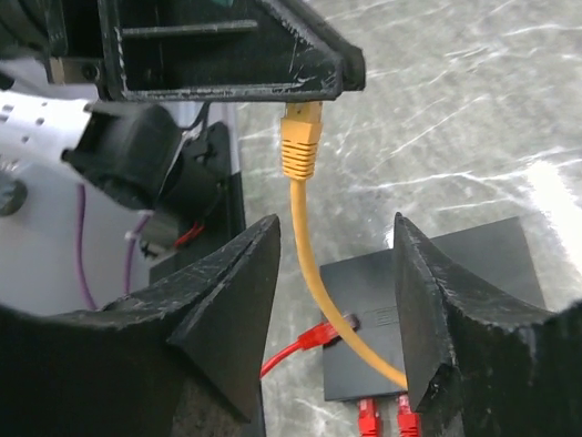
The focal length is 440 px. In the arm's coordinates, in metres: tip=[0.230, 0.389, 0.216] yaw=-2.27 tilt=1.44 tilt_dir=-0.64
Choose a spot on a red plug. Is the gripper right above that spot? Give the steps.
Red plug: at (369, 418)
Where the gripper would land: (474, 335)
Gap right in the picture ≈ -0.073 m
Gap up in the picture ≈ -0.051 m
Picture right, in the arm's axes = (cos(yaw), sin(yaw)) = (cos(-2.27), sin(-2.27)) = (-0.644, -0.765)
Picture up, in the arm's axes = (-sin(yaw), cos(yaw)) = (0.765, -0.644)
Move = gap right · picture right + gap up · picture up = -0.073 · (-0.644, -0.765) + (-0.051) · (0.765, -0.644) = (0.008, 0.089) m
New position = tip + move = (0.230, 0.389) + (0.008, 0.089) = (0.238, 0.478) m
Length of the move = √(0.008² + 0.089²) = 0.089 m
Lined up (within 0.02 m)? 0.089 ≥ 0.02, so no
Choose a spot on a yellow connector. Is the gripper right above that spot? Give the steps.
Yellow connector: at (303, 117)
Where the gripper would land: (474, 335)
Gap right in the picture ≈ -0.005 m
Gap up in the picture ≈ 0.037 m
Picture right, in the arm's axes = (cos(yaw), sin(yaw)) = (cos(-2.27), sin(-2.27)) = (-0.644, -0.765)
Picture up, in the arm's axes = (-sin(yaw), cos(yaw)) = (0.765, -0.644)
Move = gap right · picture right + gap up · picture up = -0.005 · (-0.644, -0.765) + 0.037 · (0.765, -0.644) = (0.032, -0.020) m
New position = tip + move = (0.230, 0.389) + (0.032, -0.020) = (0.262, 0.369) m
Length of the move = √(0.032² + (-0.020)²) = 0.038 m
Lined up (within 0.02 m)? 0.038 ≥ 0.02, so no
